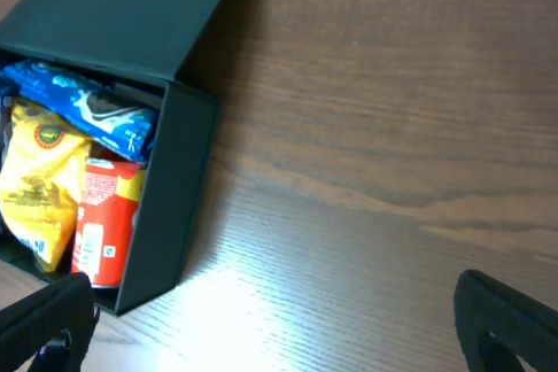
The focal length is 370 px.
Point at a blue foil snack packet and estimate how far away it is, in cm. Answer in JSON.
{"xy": [113, 118], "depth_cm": 28.0}
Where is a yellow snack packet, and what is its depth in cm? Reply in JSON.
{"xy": [40, 177], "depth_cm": 31.7}
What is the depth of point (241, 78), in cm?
33.4
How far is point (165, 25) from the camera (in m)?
0.288
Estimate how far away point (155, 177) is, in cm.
27.2
